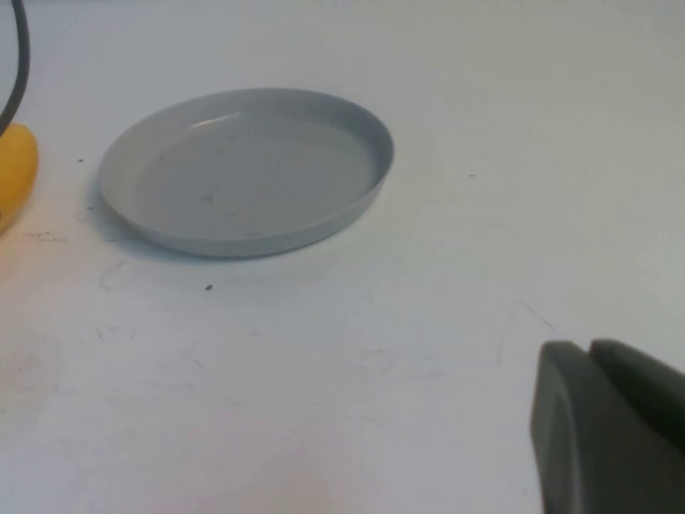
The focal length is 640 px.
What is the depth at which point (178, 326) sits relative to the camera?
12.54 inches

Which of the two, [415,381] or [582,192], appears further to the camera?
[582,192]

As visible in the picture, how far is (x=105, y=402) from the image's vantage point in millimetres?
284

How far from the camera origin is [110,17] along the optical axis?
649 mm

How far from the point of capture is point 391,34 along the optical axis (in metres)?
0.60

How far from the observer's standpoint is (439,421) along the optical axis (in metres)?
0.28

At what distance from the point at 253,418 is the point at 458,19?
0.49 meters

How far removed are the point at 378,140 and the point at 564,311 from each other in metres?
0.17

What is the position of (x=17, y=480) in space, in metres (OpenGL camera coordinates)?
(-0.124, -0.085, -0.256)

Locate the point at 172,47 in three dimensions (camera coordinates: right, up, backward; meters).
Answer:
(-0.146, 0.197, -0.590)

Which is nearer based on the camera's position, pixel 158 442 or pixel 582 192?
pixel 158 442

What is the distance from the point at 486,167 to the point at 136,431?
27.4 cm

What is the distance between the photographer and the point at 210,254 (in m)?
0.35

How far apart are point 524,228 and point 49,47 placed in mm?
463

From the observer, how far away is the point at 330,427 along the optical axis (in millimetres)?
273

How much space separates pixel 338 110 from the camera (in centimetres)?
46.7

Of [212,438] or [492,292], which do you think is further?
[492,292]
